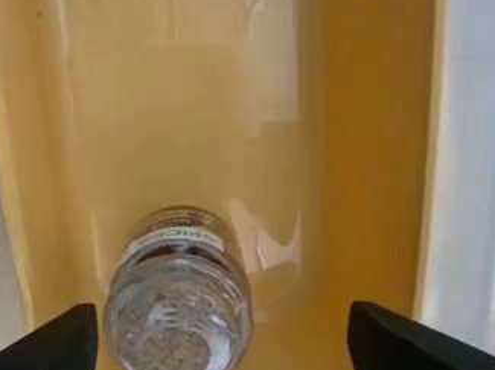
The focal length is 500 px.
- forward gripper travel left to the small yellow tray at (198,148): 6.9 centimeters
